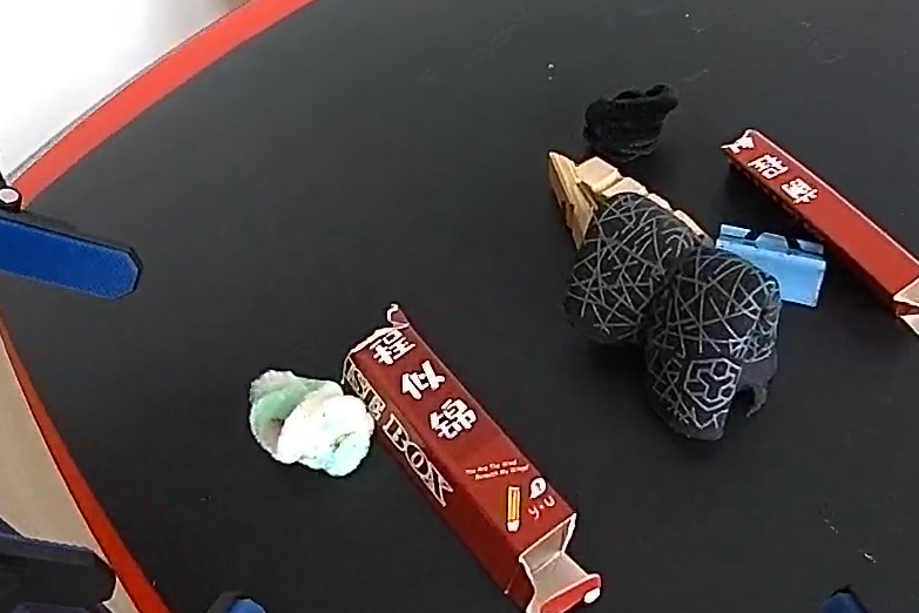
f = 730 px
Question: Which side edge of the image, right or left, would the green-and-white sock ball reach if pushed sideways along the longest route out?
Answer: Right

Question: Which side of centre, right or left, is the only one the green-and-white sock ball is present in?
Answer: Left

